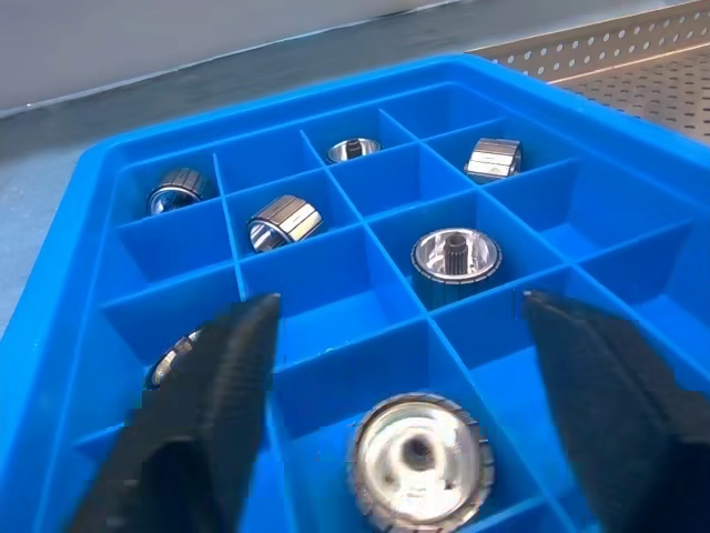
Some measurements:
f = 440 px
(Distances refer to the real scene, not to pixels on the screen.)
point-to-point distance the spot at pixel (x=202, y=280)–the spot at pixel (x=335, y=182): 0.076 meters
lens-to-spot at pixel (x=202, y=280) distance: 0.163 meters
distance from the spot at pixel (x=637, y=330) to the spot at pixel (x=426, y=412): 0.059 meters
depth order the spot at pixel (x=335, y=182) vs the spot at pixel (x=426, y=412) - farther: The spot at pixel (x=335, y=182)
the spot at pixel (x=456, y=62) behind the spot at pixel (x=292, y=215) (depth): 0.073 meters
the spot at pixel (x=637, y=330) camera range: 0.076 meters
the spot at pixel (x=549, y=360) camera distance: 0.093 meters
